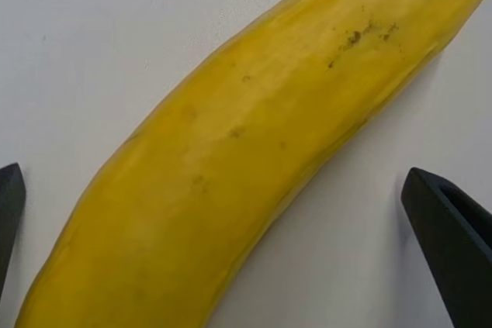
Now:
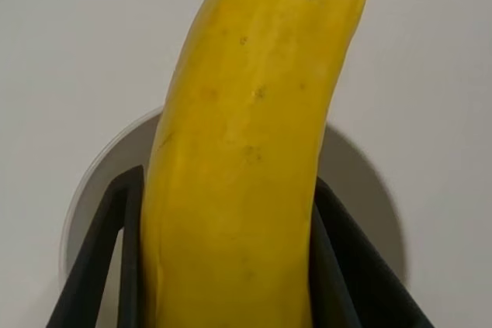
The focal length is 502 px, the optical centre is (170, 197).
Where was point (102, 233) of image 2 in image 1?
on the gripper
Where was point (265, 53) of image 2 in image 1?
moved
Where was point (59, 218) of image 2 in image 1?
out of view
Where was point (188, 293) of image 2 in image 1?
moved
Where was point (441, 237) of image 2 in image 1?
out of view
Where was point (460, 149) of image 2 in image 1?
out of view
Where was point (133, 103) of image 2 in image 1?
out of view
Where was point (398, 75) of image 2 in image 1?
out of view
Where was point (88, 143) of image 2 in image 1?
out of view
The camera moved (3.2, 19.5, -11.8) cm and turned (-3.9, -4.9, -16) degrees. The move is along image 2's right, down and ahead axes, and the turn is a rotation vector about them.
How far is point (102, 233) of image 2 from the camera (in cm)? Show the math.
Match in image 1: it moves with the camera, so can't triangulate
Depth: about 10.0 cm
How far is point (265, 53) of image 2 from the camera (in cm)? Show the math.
Match in image 1: it moved, so can't triangulate
Depth: about 8.2 cm
